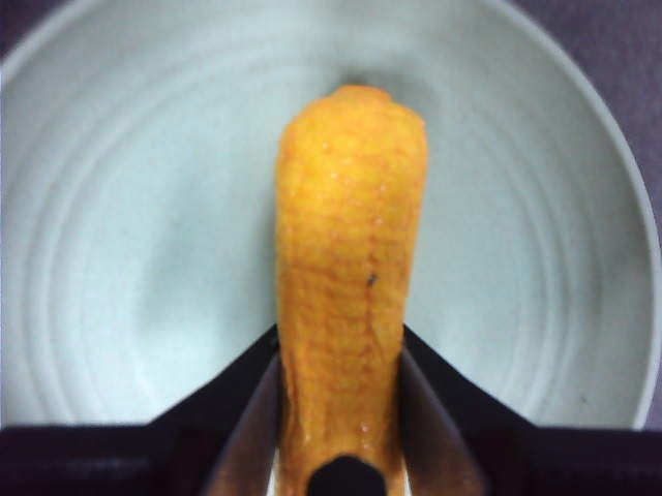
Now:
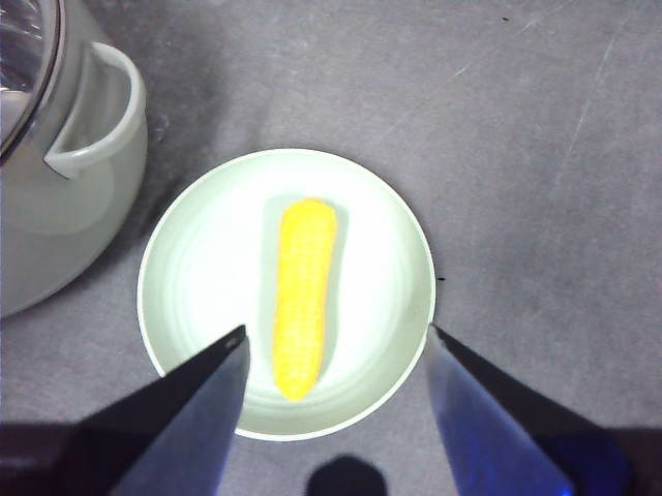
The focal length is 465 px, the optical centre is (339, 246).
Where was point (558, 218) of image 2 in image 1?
out of view
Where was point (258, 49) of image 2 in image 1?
out of view
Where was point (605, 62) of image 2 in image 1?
out of view
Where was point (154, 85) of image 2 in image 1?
out of view
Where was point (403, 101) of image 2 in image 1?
out of view
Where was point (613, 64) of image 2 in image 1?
out of view
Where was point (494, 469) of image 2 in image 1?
on the gripper
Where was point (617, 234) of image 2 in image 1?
out of view
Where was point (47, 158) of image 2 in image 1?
out of view
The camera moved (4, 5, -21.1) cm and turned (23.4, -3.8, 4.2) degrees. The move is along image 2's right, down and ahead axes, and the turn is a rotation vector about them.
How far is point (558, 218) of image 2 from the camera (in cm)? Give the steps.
Match in image 1: out of view, so can't triangulate
Depth by eye ~ 36.4 cm
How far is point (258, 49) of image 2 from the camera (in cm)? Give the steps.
Match in image 1: out of view, so can't triangulate
Depth by eye ~ 40.2 cm
